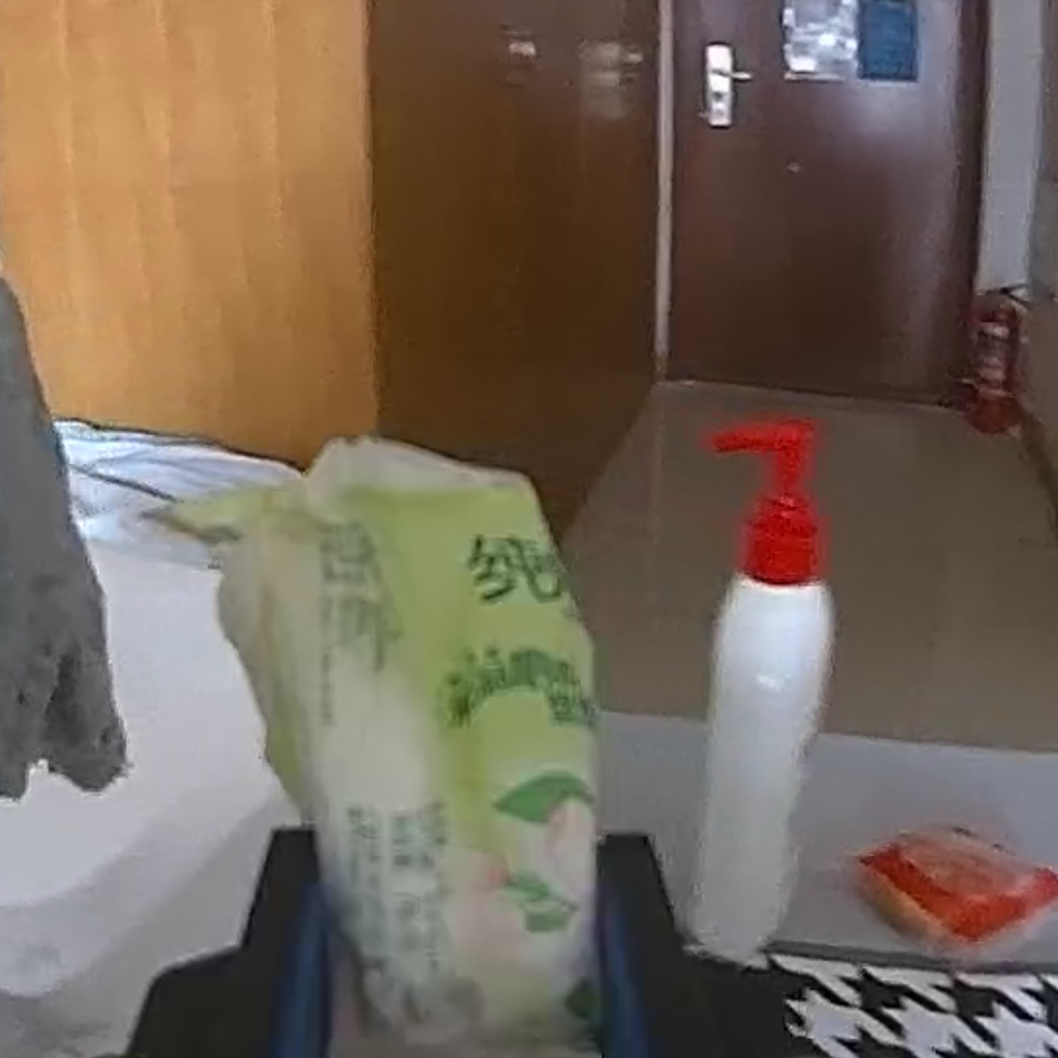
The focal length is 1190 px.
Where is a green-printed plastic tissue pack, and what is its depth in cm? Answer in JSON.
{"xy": [396, 608], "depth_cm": 13.0}
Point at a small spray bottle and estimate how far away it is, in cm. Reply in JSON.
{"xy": [773, 633], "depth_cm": 38.5}
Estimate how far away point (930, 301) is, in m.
3.59
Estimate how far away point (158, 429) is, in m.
1.65
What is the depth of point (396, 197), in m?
1.51
